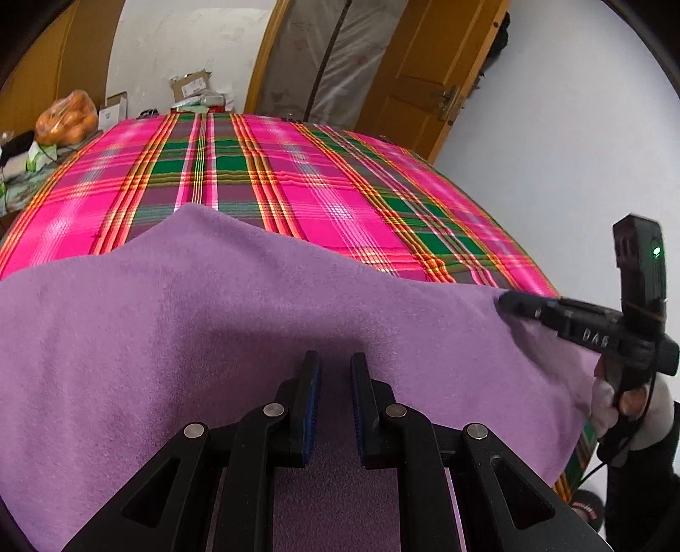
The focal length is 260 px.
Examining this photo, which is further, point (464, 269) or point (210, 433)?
point (464, 269)

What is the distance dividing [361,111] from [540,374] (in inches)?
79.96

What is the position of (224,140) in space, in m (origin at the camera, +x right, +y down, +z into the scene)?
(-0.166, -0.221, 0.309)

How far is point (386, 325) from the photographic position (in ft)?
0.478

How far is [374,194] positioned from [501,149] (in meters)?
1.015

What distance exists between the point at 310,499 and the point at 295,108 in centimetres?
199.7

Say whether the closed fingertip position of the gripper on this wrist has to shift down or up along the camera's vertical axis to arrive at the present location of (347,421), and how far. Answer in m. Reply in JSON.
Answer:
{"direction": "down", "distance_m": 0.022}

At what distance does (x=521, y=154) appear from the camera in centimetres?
78.0

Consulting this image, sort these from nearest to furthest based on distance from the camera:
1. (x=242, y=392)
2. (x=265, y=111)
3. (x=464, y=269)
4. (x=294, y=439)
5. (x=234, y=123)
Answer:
(x=294, y=439) → (x=242, y=392) → (x=464, y=269) → (x=234, y=123) → (x=265, y=111)

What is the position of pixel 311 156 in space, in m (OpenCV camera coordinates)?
(-0.039, -0.197, 0.341)

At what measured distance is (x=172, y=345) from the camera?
0.101m

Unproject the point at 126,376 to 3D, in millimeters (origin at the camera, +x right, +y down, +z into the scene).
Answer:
(-94, 37, 83)

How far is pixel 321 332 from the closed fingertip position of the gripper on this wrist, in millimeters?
17

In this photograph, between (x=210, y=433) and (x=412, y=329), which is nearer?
(x=210, y=433)

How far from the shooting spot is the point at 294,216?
0.217 metres

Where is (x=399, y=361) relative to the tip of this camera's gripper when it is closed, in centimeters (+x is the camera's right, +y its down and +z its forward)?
(3.3, 0.2, 0.4)

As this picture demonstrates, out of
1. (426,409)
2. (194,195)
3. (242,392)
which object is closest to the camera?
(242,392)

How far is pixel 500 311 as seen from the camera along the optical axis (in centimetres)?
19.5

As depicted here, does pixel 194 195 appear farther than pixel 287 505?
Yes

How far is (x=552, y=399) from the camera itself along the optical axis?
0.490ft

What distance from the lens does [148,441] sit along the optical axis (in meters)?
0.071

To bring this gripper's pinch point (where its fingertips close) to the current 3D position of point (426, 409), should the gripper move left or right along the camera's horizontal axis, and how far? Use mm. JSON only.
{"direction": "right", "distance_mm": 45}

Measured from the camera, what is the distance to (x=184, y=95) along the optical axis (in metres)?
0.883

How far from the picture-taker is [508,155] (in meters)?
0.839

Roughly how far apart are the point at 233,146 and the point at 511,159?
3.585 ft

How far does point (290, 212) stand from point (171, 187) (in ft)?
0.397

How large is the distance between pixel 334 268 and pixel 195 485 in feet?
0.440
